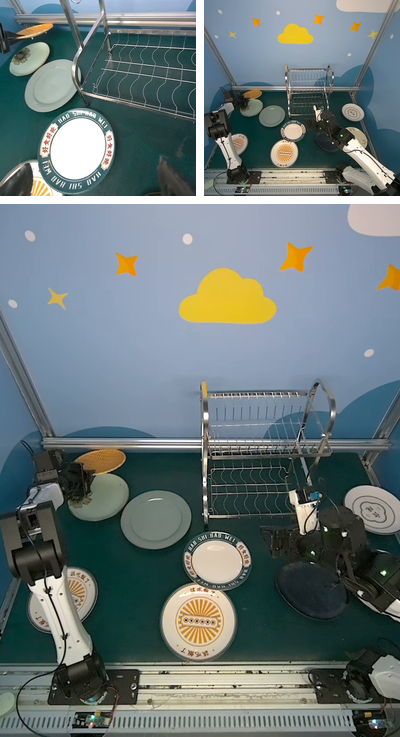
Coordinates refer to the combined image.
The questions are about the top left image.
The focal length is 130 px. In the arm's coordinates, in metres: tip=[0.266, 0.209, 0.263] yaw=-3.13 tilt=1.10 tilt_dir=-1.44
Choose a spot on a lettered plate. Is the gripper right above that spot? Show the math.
Lettered plate: pixel (78, 148)
Spot straight below the gripper: (117, 184)
Offset right in the image ≈ -0.094 m
Offset up in the image ≈ 0.077 m
Image right, in the arm's axes = (cos(yaw), sin(yaw)) = (cos(-3.13), sin(-3.13)) = (-1.000, -0.012)
Image up, in the arm's axes = (-sin(yaw), cos(yaw)) = (0.012, -1.000)
Move = offset right × image right + offset up × image up = -0.094 × (-1.000, -0.012) + 0.077 × (0.012, -1.000) = (0.095, -0.076) m
New position = tip + move = (0.266, 0.209) + (0.095, -0.076) = (0.361, 0.133) m
Length of the move = √(0.095² + (-0.076)²) = 0.122 m
Lined up (within 0.02 m)? 0.122 ≥ 0.02, so no
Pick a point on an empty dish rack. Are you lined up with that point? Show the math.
Empty dish rack: pixel (157, 71)
Spot straight below the gripper: (117, 184)
Offset right in the image ≈ 0.159 m
Offset up in the image ≈ 0.279 m
Image right, in the arm's axes = (cos(yaw), sin(yaw)) = (cos(-3.13), sin(-3.13)) = (-1.000, -0.012)
Image up, in the arm's axes = (-sin(yaw), cos(yaw)) = (0.012, -1.000)
Move = offset right × image right + offset up × image up = 0.159 × (-1.000, -0.012) + 0.279 × (0.012, -1.000) = (-0.156, -0.281) m
New position = tip + move = (0.266, 0.209) + (-0.156, -0.281) = (0.110, -0.072) m
Length of the move = √((-0.156)² + (-0.281)²) = 0.321 m
Lined up (within 0.02 m)? 0.321 ≥ 0.02, so no
